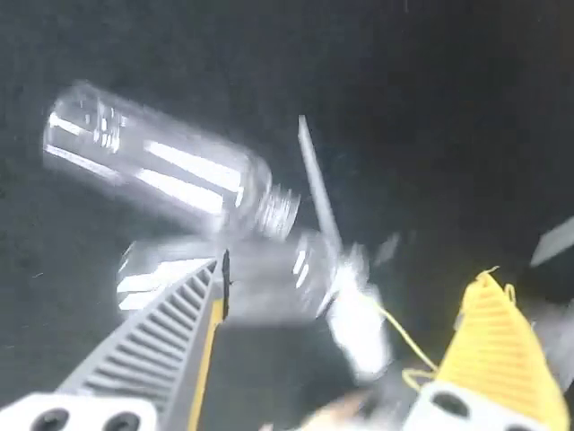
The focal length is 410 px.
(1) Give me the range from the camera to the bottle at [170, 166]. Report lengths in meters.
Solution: Looks like 0.221 m.
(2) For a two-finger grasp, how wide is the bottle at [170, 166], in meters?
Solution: Somewhere near 0.050 m.
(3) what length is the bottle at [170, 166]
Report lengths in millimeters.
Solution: Estimated 148 mm.
